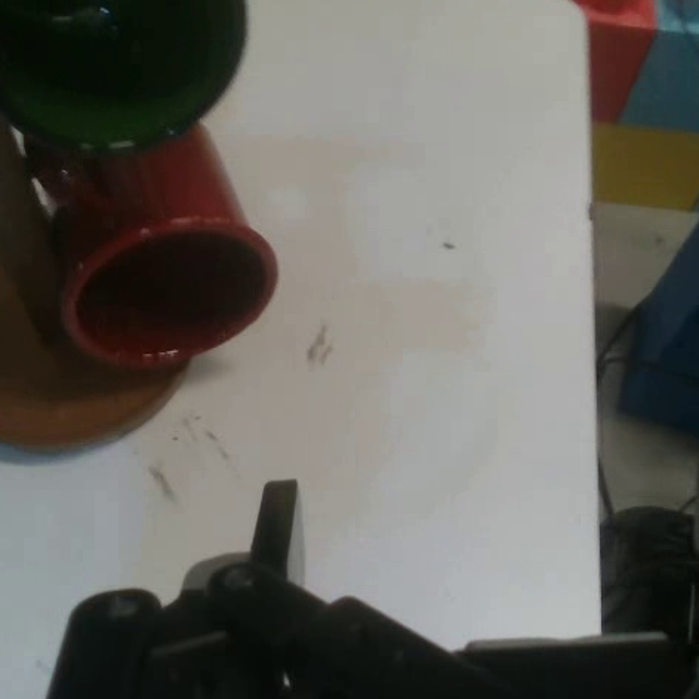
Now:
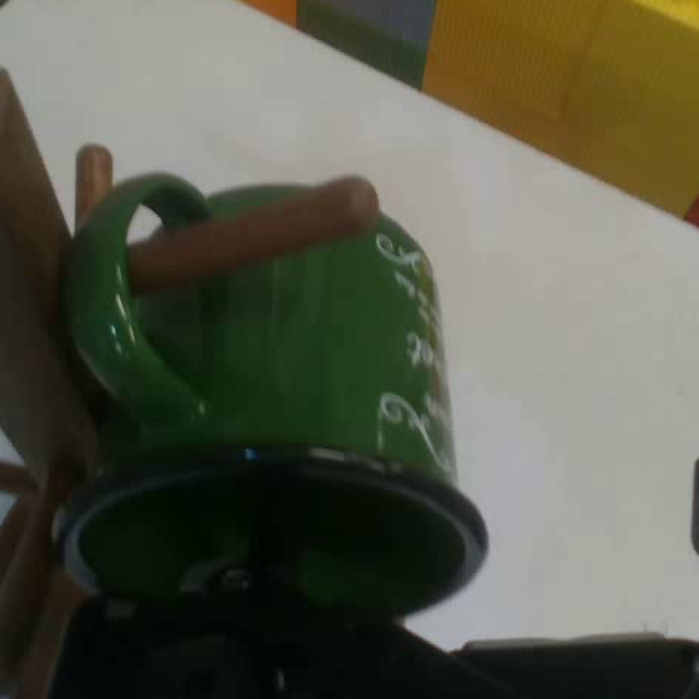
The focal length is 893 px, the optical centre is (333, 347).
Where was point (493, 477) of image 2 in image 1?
[282, 188]
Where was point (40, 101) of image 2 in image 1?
out of view
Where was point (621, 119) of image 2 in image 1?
out of view
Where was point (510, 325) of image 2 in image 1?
[255, 83]
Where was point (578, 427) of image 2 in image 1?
[331, 135]
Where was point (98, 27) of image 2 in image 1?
out of view
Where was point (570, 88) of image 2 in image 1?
out of view
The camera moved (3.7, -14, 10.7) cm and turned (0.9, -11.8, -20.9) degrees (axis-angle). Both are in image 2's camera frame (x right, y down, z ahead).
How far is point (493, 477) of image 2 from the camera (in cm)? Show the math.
Same point in image 1: (282, 188)
Lens distortion: small
Corrected for the turn = (282, 188) rotated by (-0.9, 11.8, 20.9) degrees = (522, 226)
Disparity in y = 226 - 477 = -251 px
Pixels from centre = 226 - 347 = -121 px
Depth = (focal length * move down - pixels from centre * move ahead) / disparity = (893 * (-14) - (-121) * 10.7) / (-251) = (-12502 - (-1294.7)) / (-251) = -11207.3 / (-251) = 44.7 cm
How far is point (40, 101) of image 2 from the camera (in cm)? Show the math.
Same point in image 1: out of view, so can't triangulate
Estimated depth: about 54.4 cm
